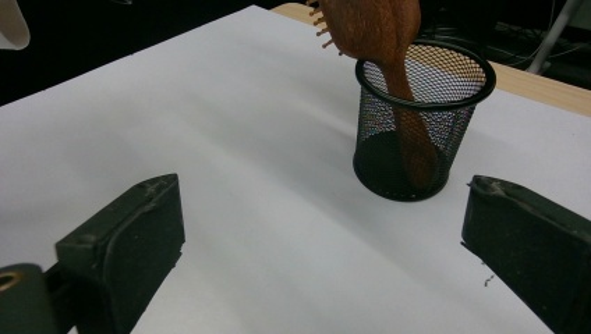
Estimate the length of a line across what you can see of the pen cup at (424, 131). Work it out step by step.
True span ≈ 12.2 cm
Edges: (423, 198), (426, 41)
Span in pixels = √((426 − 423)² + (198 − 41)²) = 157 px
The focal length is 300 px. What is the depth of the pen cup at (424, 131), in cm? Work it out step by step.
Depth = focal length × true span / span in pixels = 300 × 12.2 / 157 = 23.3 cm
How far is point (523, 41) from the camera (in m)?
1.608
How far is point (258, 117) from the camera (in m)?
0.339
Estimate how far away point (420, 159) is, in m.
0.217
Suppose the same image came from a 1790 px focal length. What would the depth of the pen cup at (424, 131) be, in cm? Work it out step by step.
Depth = focal length × true span / span in pixels = 1790 × 12.2 / 157 = 139.1 cm
